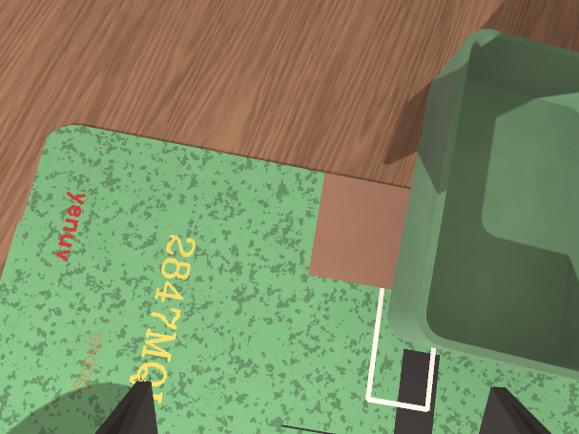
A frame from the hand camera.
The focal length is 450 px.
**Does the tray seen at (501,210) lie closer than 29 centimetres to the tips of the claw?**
yep

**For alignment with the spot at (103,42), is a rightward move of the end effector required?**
nope

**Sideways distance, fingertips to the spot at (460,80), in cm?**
Just about 6.2 centimetres right.

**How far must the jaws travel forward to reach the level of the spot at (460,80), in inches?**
Close to 4.2 inches.

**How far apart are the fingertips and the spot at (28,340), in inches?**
5.4 inches away.

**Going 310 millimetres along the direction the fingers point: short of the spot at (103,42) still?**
nope

